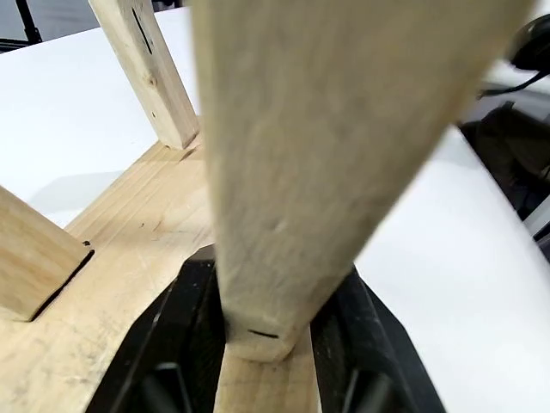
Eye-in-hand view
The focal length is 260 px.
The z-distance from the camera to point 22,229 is 10.2 cm.
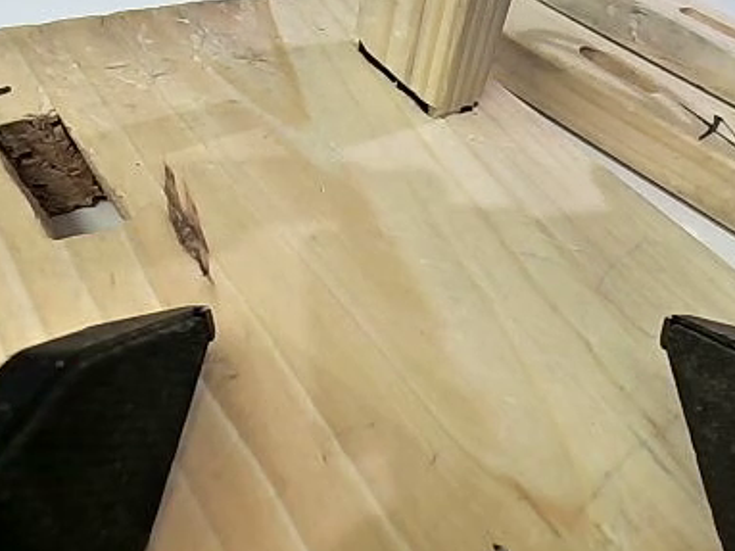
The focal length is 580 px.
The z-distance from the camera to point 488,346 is 10.8 cm.
